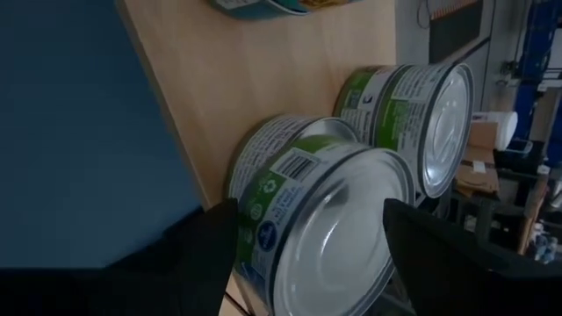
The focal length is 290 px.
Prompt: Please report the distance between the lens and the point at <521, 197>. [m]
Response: 3.07 metres.

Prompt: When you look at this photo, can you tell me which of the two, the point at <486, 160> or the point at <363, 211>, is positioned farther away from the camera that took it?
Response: The point at <486, 160>.

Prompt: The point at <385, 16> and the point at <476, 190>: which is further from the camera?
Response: The point at <476, 190>.

